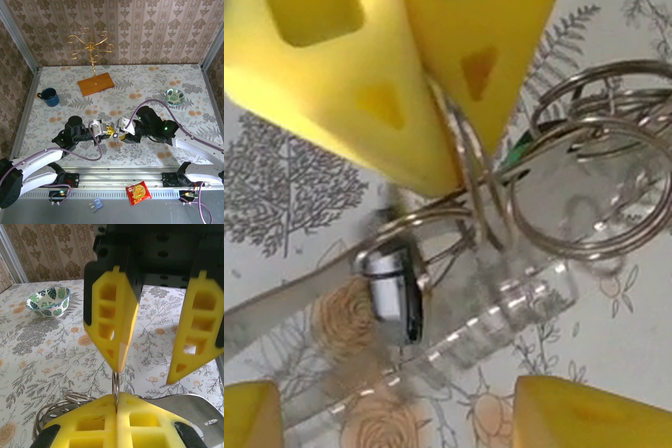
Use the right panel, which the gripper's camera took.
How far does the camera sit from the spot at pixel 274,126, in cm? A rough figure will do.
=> 27
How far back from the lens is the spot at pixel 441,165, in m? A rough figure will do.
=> 0.09
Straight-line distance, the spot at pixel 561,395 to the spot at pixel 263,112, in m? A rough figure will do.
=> 0.05
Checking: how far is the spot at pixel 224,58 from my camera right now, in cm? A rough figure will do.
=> 8
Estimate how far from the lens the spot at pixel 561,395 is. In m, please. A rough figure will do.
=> 0.09
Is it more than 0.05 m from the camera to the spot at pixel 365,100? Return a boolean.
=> True
